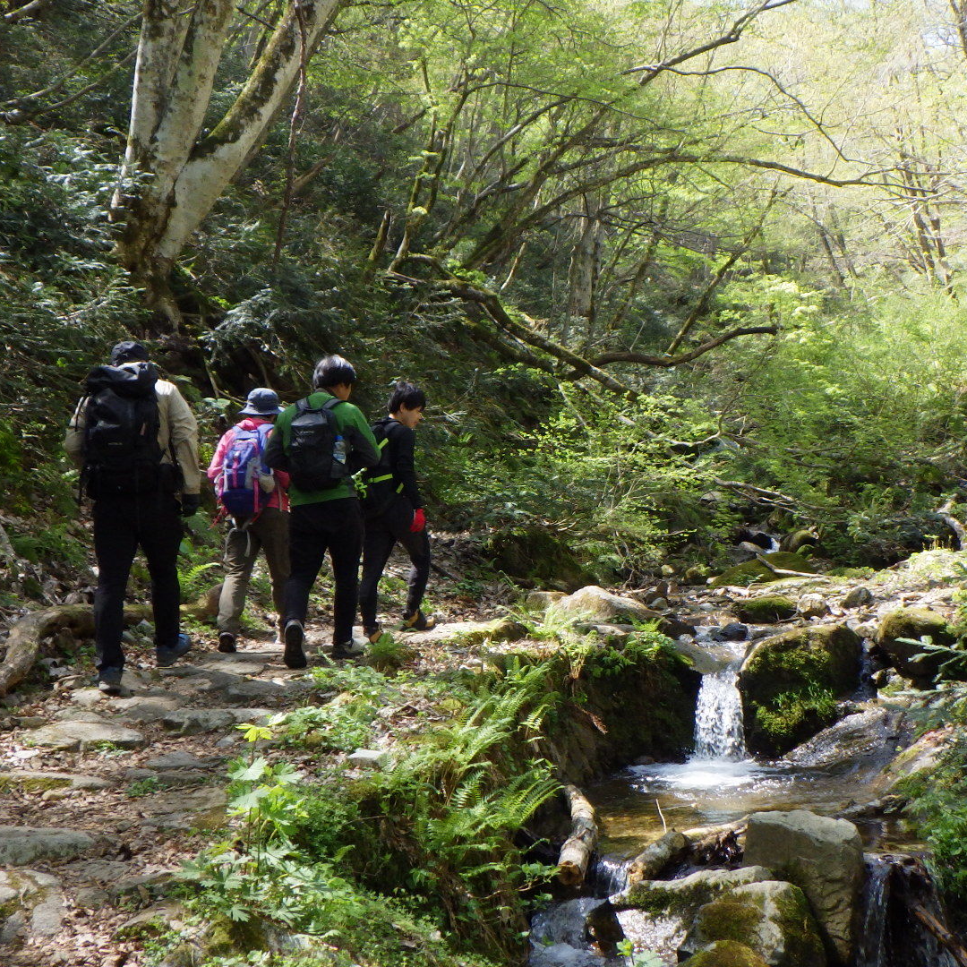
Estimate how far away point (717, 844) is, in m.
5.824
